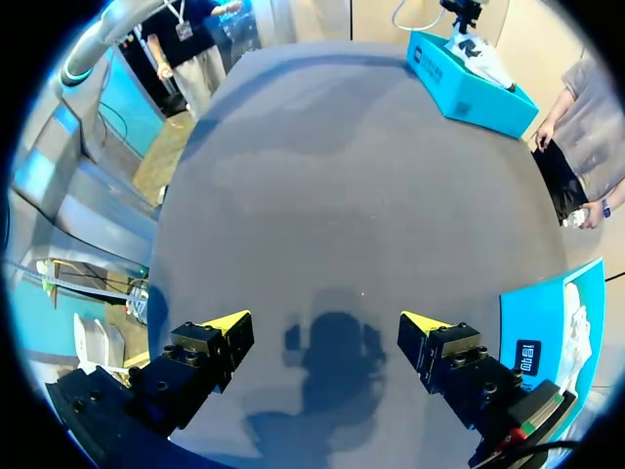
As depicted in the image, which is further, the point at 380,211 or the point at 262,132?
the point at 262,132

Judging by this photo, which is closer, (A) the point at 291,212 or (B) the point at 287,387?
(B) the point at 287,387

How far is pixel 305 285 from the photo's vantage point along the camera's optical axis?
0.28 meters

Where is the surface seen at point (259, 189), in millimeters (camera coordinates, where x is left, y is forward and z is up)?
(113, 327, 87)

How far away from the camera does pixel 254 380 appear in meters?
0.23

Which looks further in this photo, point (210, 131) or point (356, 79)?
point (356, 79)

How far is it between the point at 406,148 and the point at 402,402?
42.9cm

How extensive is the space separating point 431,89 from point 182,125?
2.38 metres

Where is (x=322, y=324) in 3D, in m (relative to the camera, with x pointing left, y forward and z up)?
(0.005, 0.257, -0.112)

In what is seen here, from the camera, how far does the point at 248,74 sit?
48.5 centimetres

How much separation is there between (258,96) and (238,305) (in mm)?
505

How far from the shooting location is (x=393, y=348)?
9.48 inches

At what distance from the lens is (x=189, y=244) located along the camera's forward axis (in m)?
0.30

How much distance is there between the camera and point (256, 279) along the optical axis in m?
0.28

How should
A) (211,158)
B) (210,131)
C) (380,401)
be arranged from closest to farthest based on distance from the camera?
(380,401)
(211,158)
(210,131)

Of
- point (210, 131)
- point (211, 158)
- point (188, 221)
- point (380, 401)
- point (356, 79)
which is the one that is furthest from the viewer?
point (356, 79)

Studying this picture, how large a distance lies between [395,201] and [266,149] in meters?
0.26

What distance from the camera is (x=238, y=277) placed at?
0.926 feet

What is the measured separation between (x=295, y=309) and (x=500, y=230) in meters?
0.38

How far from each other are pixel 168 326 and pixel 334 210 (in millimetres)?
354

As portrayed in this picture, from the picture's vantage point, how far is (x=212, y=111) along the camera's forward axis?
425mm

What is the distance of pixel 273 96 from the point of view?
41.8cm

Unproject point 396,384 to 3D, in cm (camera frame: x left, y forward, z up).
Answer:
(-9.9, 22.3, -20.1)
